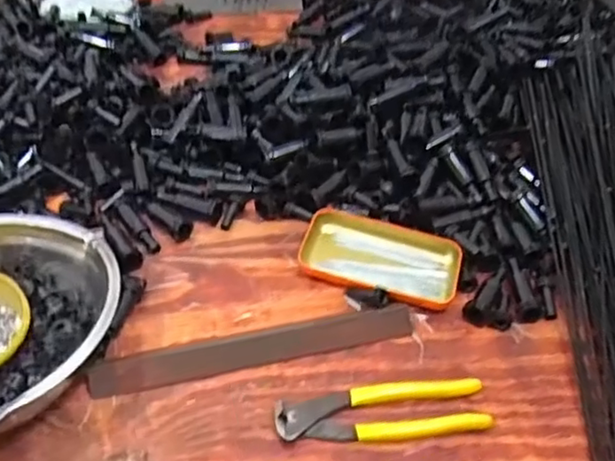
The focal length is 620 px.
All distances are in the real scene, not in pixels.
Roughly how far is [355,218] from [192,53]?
34.4 cm

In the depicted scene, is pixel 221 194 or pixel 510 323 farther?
pixel 221 194

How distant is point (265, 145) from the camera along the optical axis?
64.4 centimetres

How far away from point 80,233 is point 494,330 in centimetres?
37.1

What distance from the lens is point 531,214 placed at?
62.4cm

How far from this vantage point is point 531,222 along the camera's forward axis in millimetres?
619

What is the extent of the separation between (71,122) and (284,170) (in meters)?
0.227

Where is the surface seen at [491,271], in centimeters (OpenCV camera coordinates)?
(17.2, 3.9, 57.8)

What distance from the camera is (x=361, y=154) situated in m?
0.638

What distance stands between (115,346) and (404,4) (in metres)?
0.637

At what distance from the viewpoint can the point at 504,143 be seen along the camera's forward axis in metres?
0.711

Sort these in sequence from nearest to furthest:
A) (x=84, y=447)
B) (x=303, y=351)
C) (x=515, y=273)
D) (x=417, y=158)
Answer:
1. (x=84, y=447)
2. (x=303, y=351)
3. (x=515, y=273)
4. (x=417, y=158)

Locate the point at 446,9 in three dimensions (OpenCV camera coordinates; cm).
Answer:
(20.0, -31.9, 89.2)

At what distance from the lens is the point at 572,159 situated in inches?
26.08

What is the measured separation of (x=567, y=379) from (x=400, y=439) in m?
0.159

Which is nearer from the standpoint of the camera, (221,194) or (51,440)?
(51,440)

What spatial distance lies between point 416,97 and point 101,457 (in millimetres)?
476

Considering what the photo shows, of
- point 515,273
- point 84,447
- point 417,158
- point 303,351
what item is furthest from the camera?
point 417,158

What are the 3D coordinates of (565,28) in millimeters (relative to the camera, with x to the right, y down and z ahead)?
(340, -265, 814)

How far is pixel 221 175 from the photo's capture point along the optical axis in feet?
2.130

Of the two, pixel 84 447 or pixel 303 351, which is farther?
pixel 303 351

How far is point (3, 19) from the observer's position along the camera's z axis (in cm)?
81.9

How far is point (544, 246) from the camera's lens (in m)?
0.602
